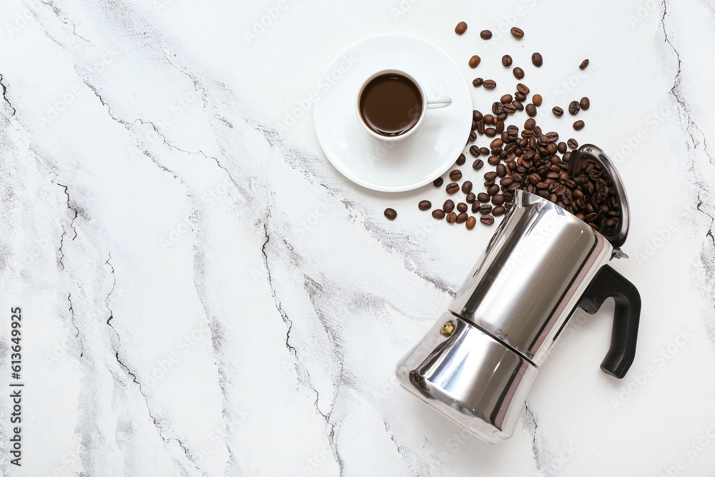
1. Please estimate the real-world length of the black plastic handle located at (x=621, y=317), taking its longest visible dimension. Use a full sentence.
End to end, the black plastic handle located at (x=621, y=317) spans about 93 mm.
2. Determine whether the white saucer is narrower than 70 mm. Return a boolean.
false
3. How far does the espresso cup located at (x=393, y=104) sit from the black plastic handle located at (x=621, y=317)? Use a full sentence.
The 3D distance between the black plastic handle located at (x=621, y=317) and the espresso cup located at (x=393, y=104) comes to 264 mm.
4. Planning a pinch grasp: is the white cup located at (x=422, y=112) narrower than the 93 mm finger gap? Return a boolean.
true
